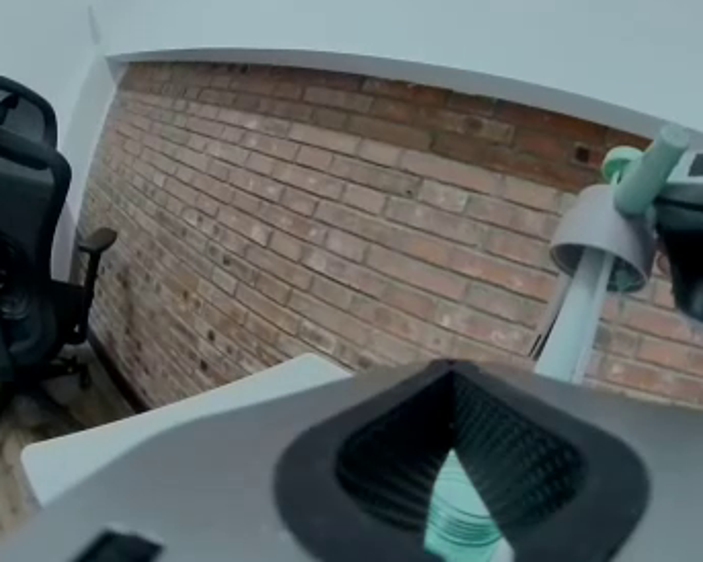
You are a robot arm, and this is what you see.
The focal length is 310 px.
How far does the surface at [699, 5] lie from the point of view of this shot?
Answer: around 18.5cm
40cm: is the surface at [183, 290] farther than that from the camera?
Answer: yes
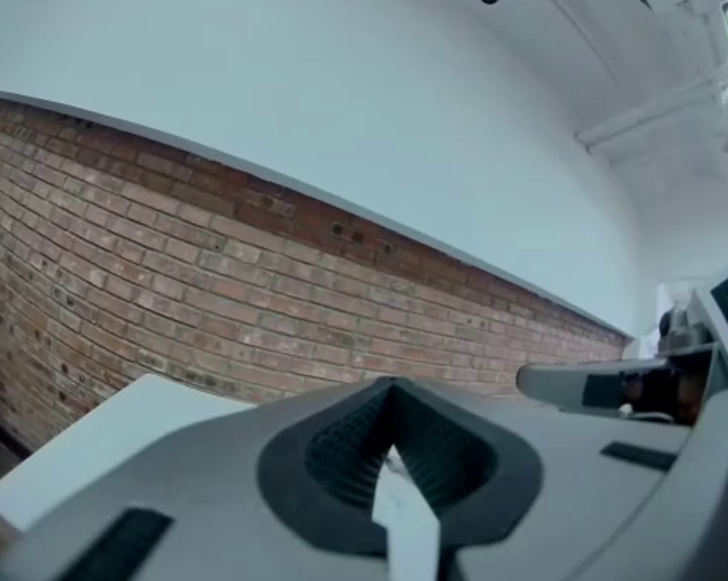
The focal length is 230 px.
How far does the surface at [356, 75] lie from the point of view of this shot?
Answer: around 64.5cm
70cm: is the surface at [592, 339] farther than that from the camera?
Answer: yes
